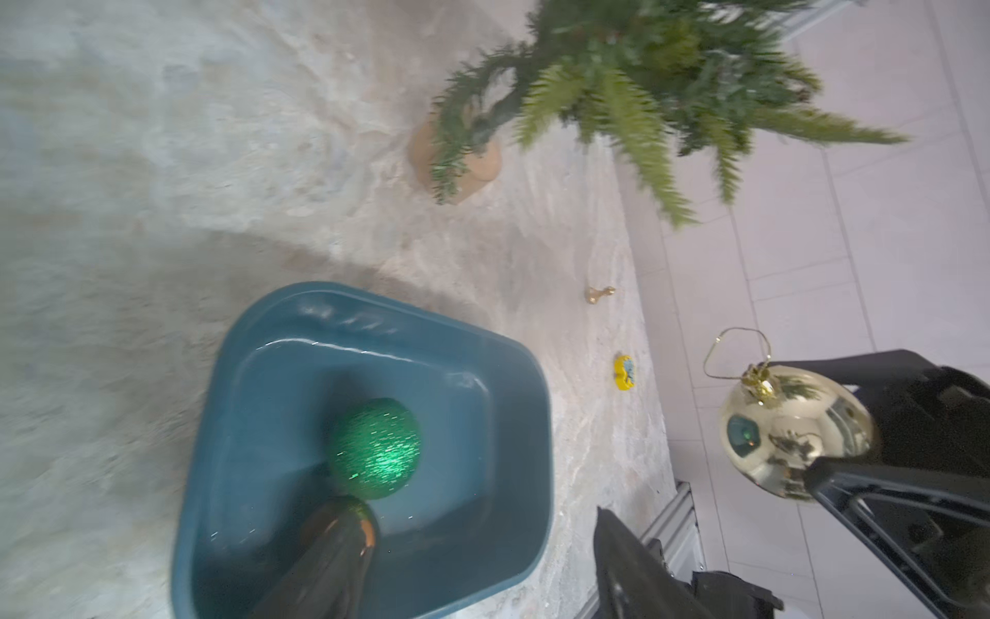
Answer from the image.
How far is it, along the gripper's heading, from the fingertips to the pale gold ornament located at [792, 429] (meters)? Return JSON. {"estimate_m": 0.063}
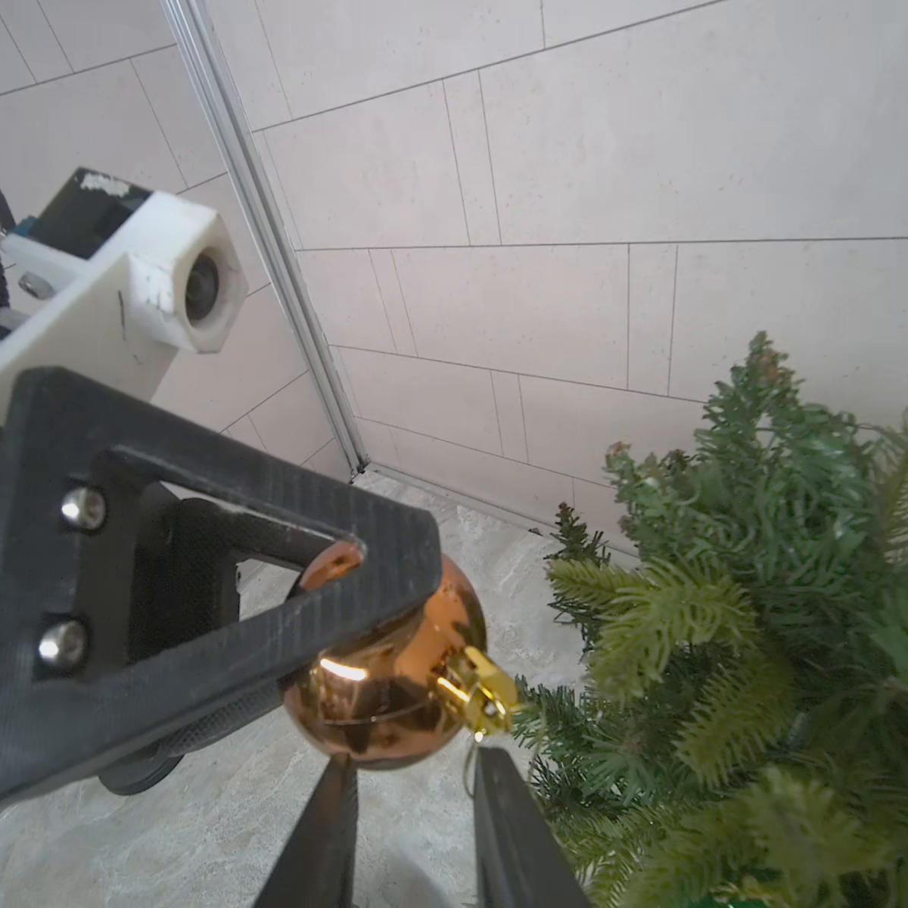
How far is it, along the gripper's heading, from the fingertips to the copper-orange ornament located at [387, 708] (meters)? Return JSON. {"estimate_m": 0.011}
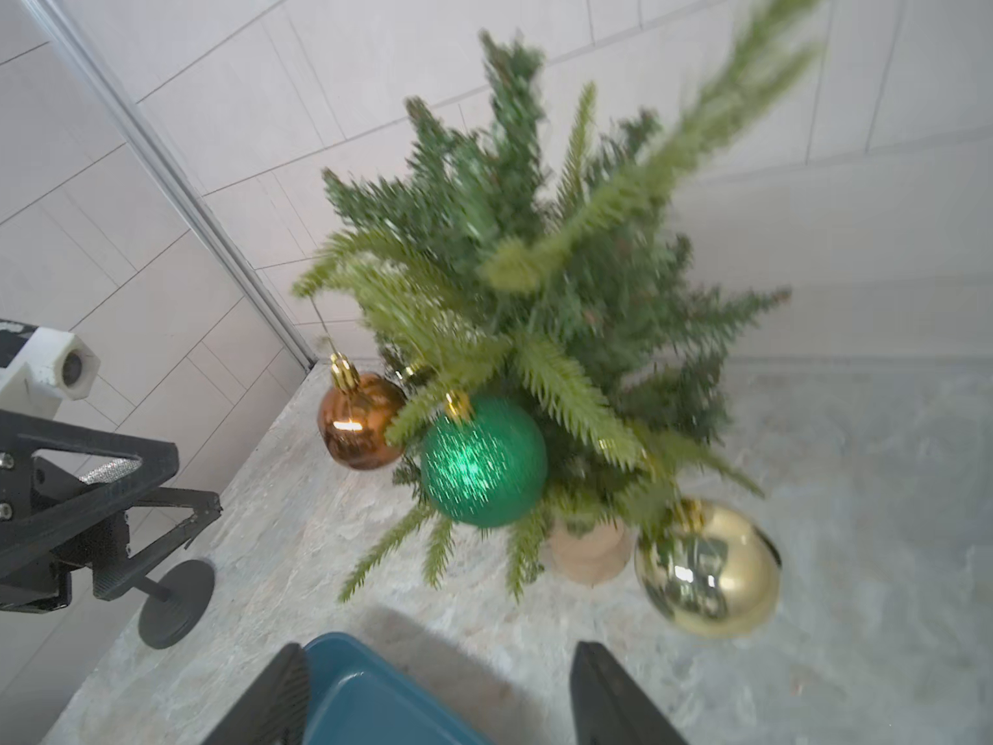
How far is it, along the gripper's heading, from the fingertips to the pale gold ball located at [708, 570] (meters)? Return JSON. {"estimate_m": 0.078}
